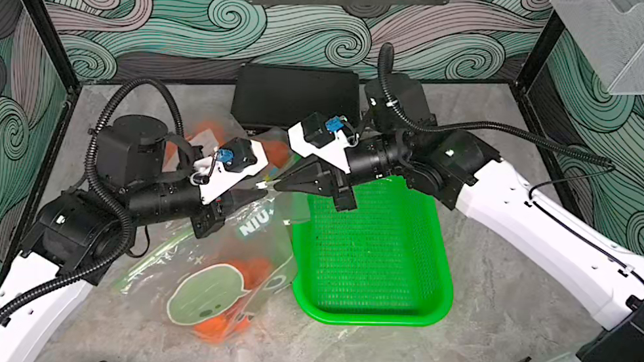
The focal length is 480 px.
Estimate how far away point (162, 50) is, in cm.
122.3
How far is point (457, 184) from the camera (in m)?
0.52
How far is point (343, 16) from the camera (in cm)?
113.4
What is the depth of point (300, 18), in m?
1.14
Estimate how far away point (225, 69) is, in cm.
123.6
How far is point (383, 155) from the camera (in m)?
0.60
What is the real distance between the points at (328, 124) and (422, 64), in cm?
77.6
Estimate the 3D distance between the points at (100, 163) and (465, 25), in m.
0.97
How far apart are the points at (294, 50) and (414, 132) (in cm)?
68.1
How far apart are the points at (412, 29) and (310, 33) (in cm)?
24.7
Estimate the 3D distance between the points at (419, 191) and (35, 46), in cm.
95.1
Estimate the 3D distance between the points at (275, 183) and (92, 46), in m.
0.77
